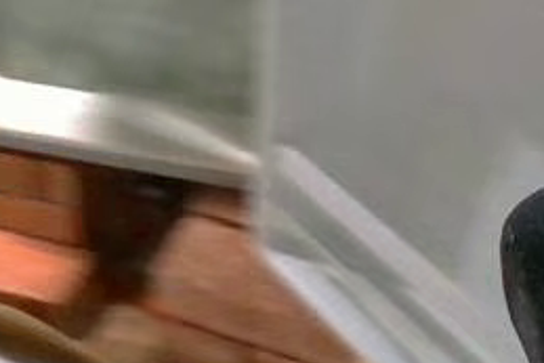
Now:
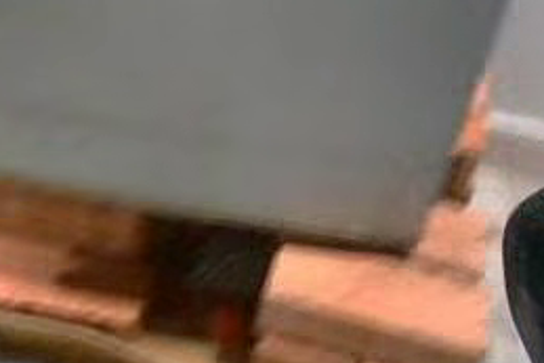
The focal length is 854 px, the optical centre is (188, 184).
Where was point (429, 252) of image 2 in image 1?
hidden
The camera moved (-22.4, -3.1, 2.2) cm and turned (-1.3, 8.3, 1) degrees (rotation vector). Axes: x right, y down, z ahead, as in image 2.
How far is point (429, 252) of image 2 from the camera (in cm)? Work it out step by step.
In image 1: hidden, so can't triangulate
Depth ≈ 85.0 cm
